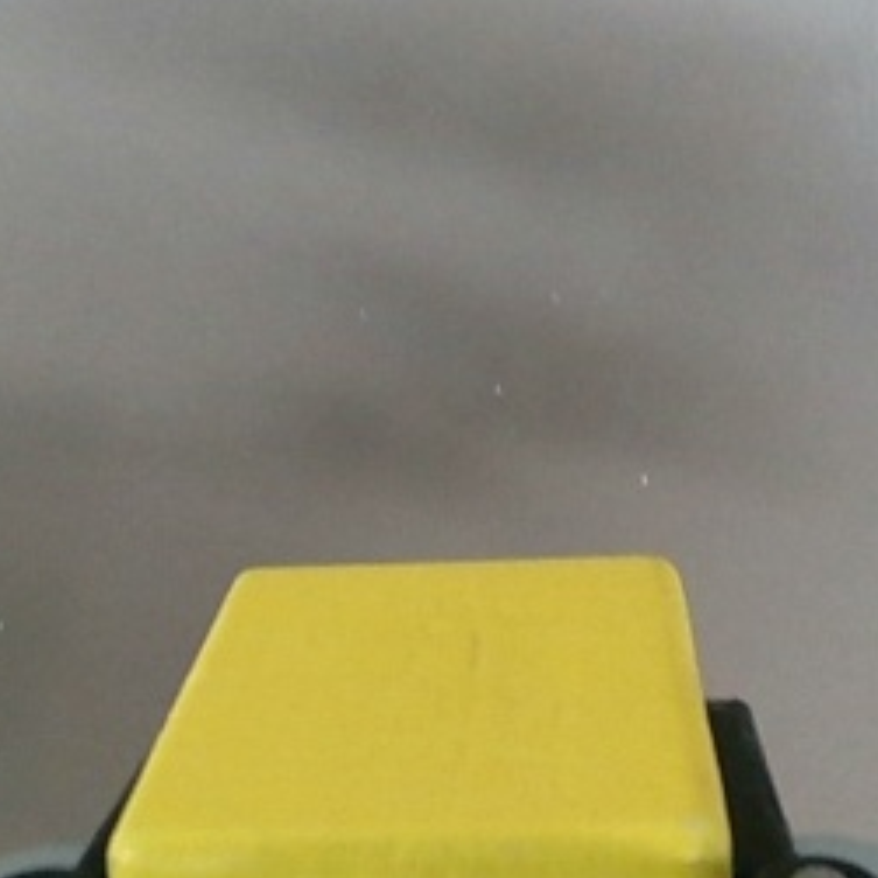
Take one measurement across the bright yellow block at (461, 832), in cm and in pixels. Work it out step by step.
Physical span ≈ 5.2 cm
Edge pixels: (117, 832), (725, 832)
Span in pixels = 725 - 117 = 608 px
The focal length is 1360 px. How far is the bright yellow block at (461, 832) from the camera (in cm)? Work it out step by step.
Depth = focal length * physical span / span in pixels = 1360 * 5.2 / 608 = 11.6 cm
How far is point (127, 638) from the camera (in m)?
0.374
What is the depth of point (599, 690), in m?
0.135
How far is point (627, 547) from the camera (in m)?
0.346
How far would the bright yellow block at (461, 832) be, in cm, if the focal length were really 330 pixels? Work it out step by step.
Depth = focal length * physical span / span in pixels = 330 * 5.2 / 608 = 2.8 cm
